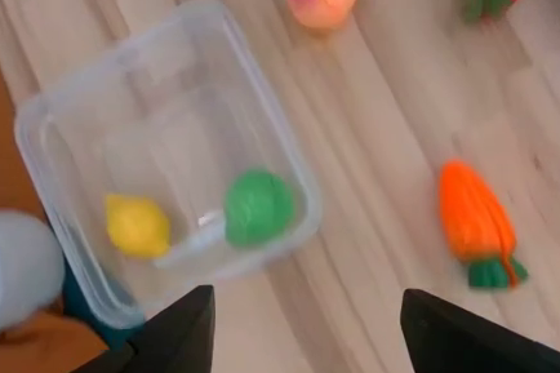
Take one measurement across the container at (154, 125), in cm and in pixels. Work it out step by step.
True size ≈ 18.5 cm
Edges: (48, 216), (281, 107)
Size in the image = √((281 − 48)² + (216 − 107)²) = 257 px
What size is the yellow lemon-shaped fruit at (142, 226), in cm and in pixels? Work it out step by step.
True size ≈ 4.3 cm
Edges: (107, 226), (169, 226)
Size in the image = 169 − 107 = 62 px
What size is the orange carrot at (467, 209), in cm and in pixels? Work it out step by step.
True size ≈ 8.9 cm
Edges: (445, 165), (506, 286)
Size in the image = √((506 − 445)² + (286 − 165)²) = 136 px
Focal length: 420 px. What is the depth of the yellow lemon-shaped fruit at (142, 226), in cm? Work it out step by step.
Depth = focal length × true size / size in the image = 420 × 4.3 / 62 = 29.1 cm
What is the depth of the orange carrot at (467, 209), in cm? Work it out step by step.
Depth = focal length × true size / size in the image = 420 × 8.9 / 136 = 27.5 cm
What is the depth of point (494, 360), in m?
0.072
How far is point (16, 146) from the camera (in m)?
0.359
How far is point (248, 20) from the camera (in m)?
0.329
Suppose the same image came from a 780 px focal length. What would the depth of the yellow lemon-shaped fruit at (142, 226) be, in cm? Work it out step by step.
Depth = focal length × true size / size in the image = 780 × 4.3 / 62 = 54.1 cm
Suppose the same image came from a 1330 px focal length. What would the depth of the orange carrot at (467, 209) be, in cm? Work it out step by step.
Depth = focal length × true size / size in the image = 1330 × 8.9 / 136 = 87.0 cm
